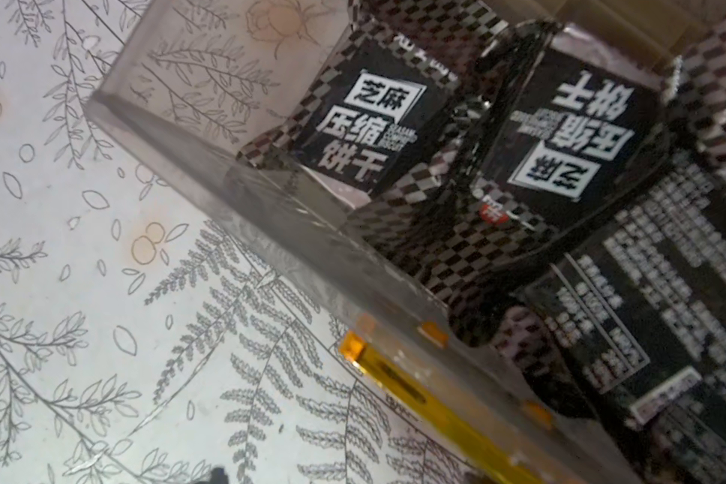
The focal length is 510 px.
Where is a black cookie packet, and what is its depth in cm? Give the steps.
Position in the image: (373, 130)
Edge pixels: (342, 181), (411, 65)
Size in pixels = sqrt((411 - 342)^2 + (181 - 65)^2) = 135 px
Physical size: about 3.3 cm
Distance = focal length * physical size / size in pixels = 510 * 3.3 / 135 = 12.5 cm
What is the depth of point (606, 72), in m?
0.111
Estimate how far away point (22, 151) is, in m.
0.176
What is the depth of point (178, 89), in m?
0.175
